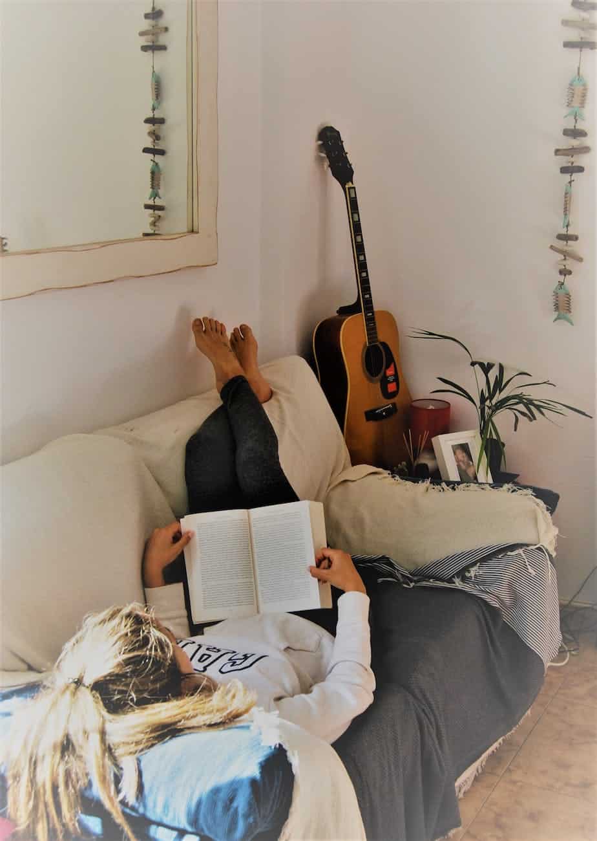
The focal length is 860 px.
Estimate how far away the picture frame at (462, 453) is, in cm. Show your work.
Edge pixels: (432, 438), (492, 481)
Real size ≈ 20.7 cm
Size in the image = √((492 - 432)² + (481 - 438)²) = 74 px
Distance = focal length · real size / size in the image = 860 · 20.7 / 74 = 240.6 cm
